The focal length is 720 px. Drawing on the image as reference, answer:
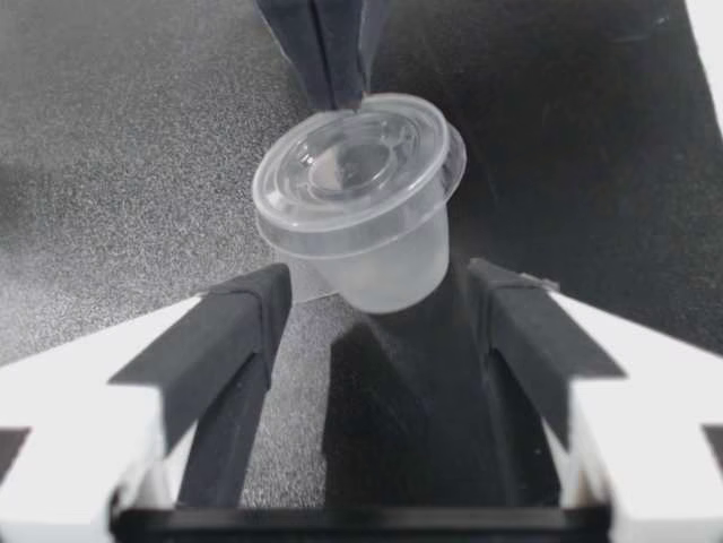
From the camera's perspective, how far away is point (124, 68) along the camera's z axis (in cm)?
21.7

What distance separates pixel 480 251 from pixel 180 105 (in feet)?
0.325

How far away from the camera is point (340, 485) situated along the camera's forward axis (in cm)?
14.8

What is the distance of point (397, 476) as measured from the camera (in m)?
0.145

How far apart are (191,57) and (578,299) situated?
13.2cm

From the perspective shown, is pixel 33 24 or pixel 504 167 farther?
pixel 33 24

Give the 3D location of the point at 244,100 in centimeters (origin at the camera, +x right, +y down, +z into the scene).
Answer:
(-3.1, -5.0, 19.6)

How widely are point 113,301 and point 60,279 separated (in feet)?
0.065

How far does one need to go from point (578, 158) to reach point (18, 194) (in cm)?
15.7

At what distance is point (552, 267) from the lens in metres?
0.152

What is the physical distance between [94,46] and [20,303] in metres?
0.086

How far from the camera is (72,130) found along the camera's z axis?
21.3 centimetres

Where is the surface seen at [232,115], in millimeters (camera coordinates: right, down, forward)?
(-34, -45, 196)

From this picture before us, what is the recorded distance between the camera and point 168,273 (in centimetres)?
18.2

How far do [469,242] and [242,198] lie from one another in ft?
0.197

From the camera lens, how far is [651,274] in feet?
0.476

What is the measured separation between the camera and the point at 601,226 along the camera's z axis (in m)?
0.152

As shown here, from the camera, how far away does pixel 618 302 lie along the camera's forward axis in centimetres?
14.5

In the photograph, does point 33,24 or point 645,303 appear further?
point 33,24

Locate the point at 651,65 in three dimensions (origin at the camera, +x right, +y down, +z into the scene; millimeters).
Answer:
(67, -49, 164)
